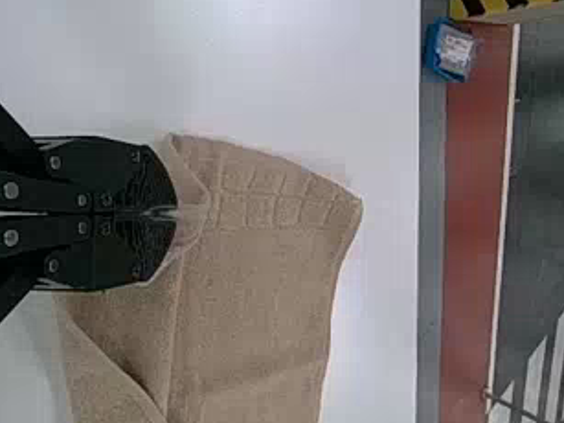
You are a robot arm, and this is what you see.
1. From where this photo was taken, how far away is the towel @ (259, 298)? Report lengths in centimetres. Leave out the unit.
37.7
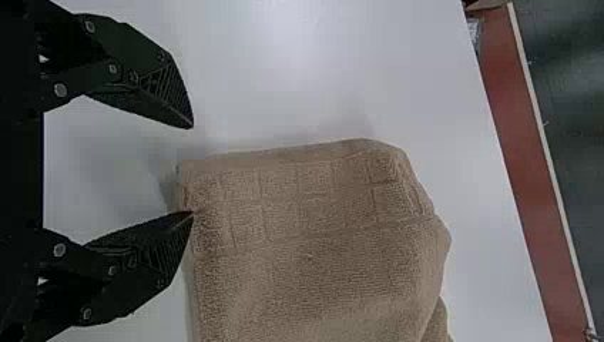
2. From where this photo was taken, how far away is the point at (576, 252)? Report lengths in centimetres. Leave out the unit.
261.4
